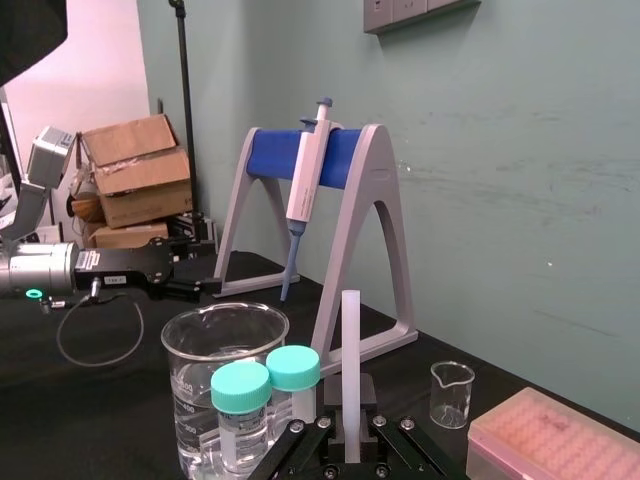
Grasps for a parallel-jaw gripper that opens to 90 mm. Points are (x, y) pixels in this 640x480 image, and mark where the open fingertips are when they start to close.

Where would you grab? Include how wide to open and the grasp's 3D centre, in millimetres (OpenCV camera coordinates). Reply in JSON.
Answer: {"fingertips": [[417, 392], [482, 407]], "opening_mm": 60, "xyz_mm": [119, 146, 373]}

